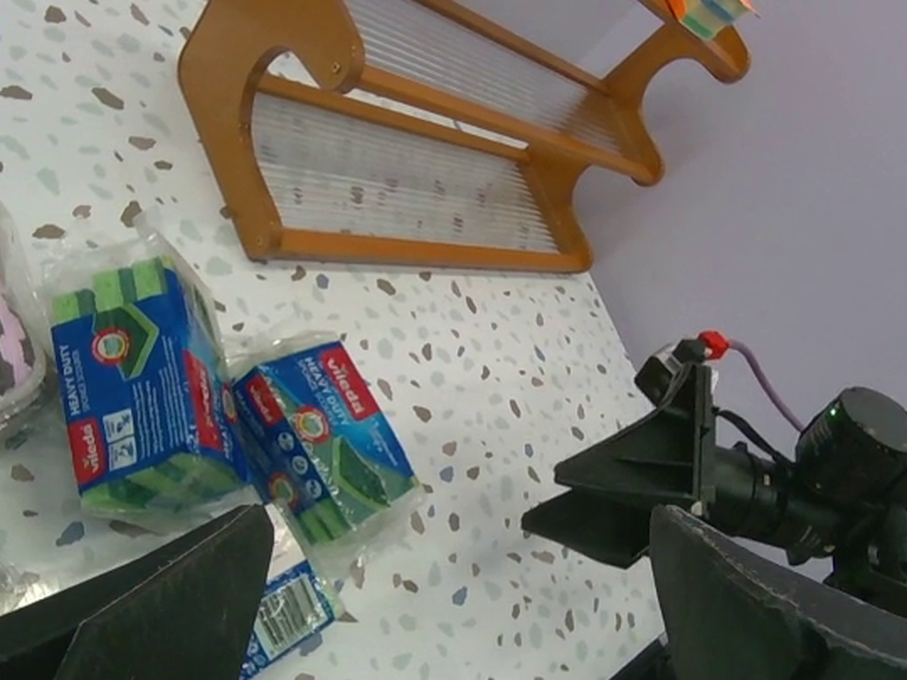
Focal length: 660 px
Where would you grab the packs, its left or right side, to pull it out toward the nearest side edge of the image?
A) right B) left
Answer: B
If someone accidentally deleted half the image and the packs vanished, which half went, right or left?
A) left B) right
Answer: A
